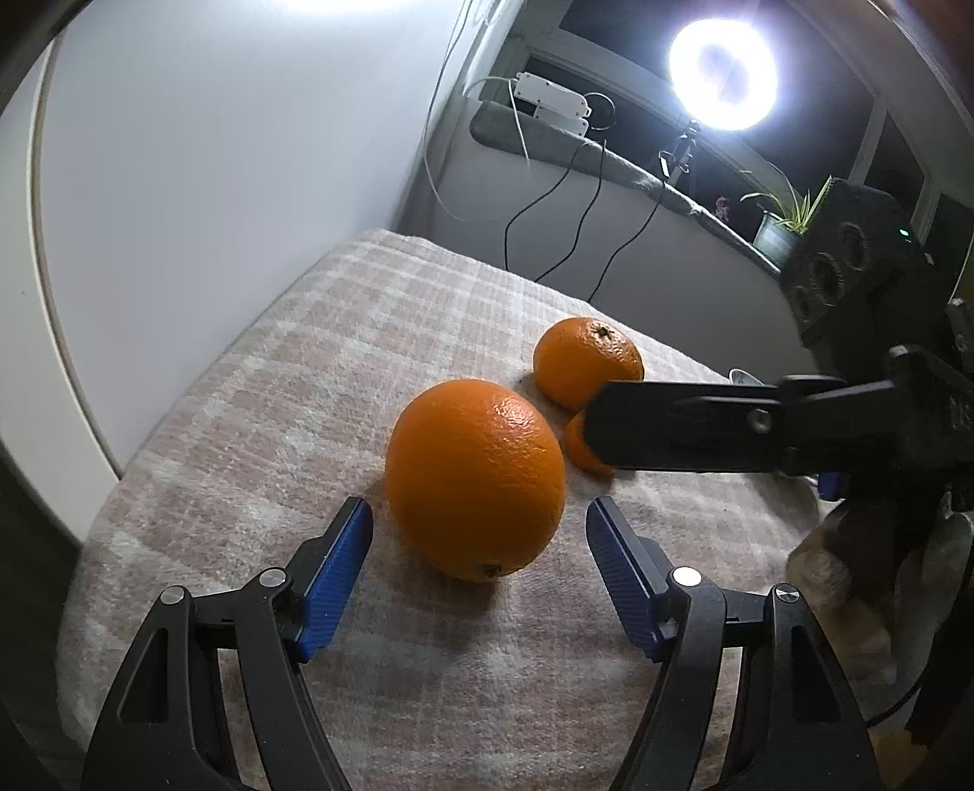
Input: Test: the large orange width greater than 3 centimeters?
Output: Yes
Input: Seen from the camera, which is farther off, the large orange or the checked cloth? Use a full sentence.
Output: As for the large orange and the checked cloth, the farther away is the checked cloth.
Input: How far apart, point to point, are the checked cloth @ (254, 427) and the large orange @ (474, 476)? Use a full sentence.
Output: The distance of the checked cloth from the large orange is about 10.5 centimeters.
